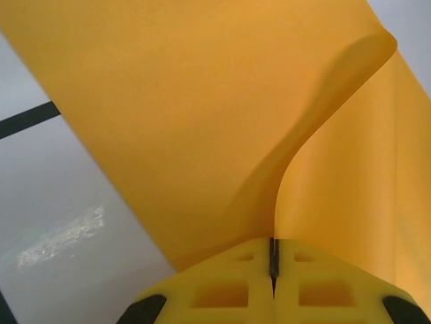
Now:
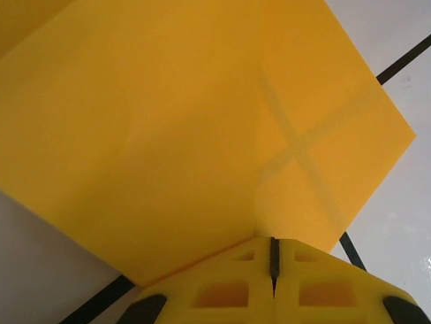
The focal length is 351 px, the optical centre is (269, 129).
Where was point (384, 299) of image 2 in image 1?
on the gripper
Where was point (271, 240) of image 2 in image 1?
on the gripper
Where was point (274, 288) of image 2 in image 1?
on the gripper
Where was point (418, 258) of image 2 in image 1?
out of view
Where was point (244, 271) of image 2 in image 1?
on the gripper
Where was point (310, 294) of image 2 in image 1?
on the gripper
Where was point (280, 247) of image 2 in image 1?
on the gripper
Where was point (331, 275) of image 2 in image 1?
on the gripper
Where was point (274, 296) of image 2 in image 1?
on the gripper
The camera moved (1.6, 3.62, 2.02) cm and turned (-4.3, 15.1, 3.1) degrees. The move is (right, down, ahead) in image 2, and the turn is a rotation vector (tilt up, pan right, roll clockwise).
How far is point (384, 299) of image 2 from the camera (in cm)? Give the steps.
Same point in image 1: it moves with the camera, so can't triangulate
Depth ≈ 6.2 cm
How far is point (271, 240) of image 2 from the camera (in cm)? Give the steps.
Same point in image 1: it moves with the camera, so can't triangulate
Depth ≈ 9.0 cm
